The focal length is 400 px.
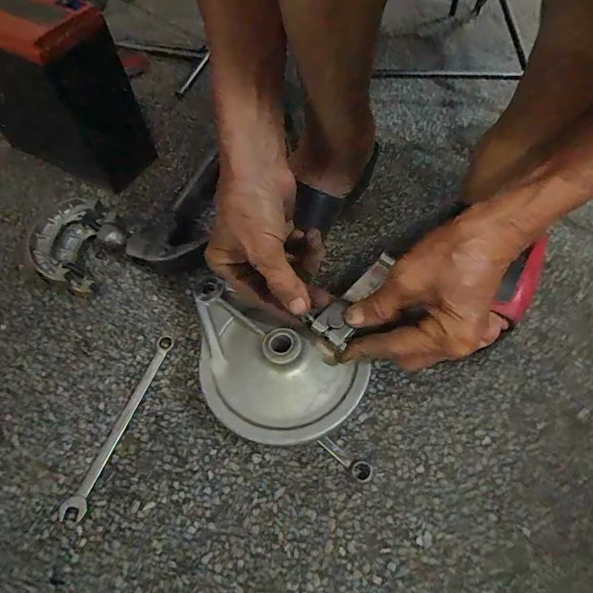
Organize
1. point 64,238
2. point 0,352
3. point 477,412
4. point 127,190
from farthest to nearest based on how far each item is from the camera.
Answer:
point 127,190 > point 64,238 > point 0,352 > point 477,412

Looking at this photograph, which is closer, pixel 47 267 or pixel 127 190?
pixel 47 267

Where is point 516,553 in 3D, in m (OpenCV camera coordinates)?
(0.154, 0.180, 0.281)

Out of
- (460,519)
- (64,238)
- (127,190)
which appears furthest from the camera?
(127,190)

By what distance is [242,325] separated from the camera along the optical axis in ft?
1.07

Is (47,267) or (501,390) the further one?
(47,267)

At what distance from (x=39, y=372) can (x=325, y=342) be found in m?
0.26

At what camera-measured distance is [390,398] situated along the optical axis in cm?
33.9

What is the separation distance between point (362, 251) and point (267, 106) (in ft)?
0.61

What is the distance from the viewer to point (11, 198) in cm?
47.0

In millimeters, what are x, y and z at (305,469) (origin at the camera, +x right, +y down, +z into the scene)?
(7, 134, 311)

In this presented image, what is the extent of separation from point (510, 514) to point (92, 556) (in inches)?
11.97

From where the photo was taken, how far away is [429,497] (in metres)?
0.30

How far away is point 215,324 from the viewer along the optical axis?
331 millimetres

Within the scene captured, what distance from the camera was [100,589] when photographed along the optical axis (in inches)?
10.97

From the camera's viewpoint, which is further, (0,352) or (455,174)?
(455,174)

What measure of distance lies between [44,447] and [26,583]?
9.2 cm

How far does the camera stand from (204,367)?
0.32 m

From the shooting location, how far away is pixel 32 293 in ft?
1.32

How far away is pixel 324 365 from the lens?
1.001ft

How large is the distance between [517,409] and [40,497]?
0.39 metres

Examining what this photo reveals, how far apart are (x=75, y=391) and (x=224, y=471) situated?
0.15m

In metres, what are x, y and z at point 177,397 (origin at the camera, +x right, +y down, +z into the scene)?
(-0.102, 0.087, 0.344)
